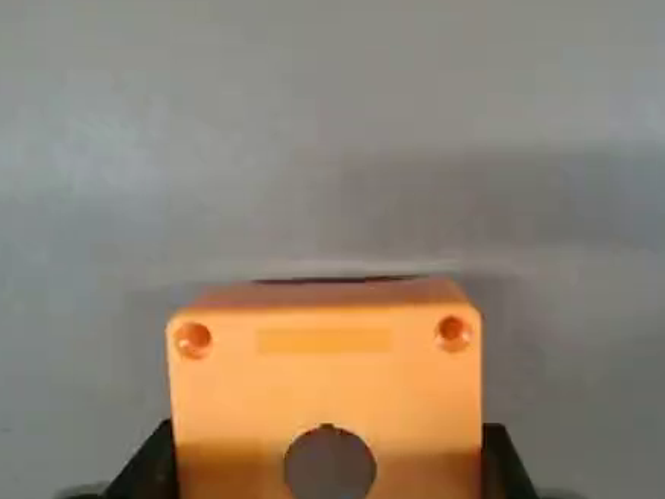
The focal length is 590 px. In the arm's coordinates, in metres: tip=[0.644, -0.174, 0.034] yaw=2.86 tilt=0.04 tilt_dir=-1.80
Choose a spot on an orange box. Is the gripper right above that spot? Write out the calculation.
Orange box: at (329, 393)
Spot straight below the gripper: (336, 440)
Gap right in the picture ≈ 0.000 m
Gap up in the picture ≈ 0.021 m
Picture right, in the arm's axes = (cos(yaw), sin(yaw)) = (cos(2.86), sin(2.86)) = (-0.961, 0.278)
Picture up, in the arm's axes = (-sin(yaw), cos(yaw)) = (-0.278, -0.961)
Move = gap right * picture right + gap up * picture up = 0.000 * (-0.961, 0.278) + 0.021 * (-0.278, -0.961) = (-0.006, -0.020) m
Target = tip + move = (0.644, -0.174) + (-0.006, -0.020) = (0.638, -0.194) m
Distance to move = sqrt((-0.006)^2 + (-0.020)^2) = 0.021 m
Lined up (within 0.02 m)? 0.021 >= 0.02, so no
